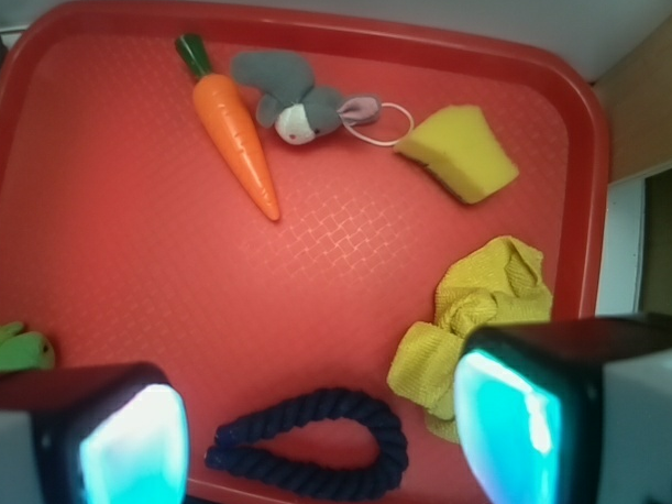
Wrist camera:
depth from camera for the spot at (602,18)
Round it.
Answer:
18 cm
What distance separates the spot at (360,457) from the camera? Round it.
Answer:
21 cm
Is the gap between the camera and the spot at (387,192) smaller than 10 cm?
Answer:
nope
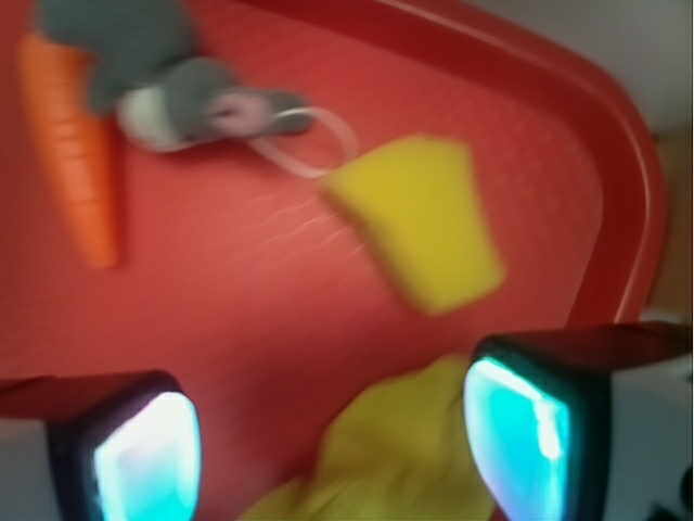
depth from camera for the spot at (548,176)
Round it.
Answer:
14 cm
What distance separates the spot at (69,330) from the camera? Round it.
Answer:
14 cm
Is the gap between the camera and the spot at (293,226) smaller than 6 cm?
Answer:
nope
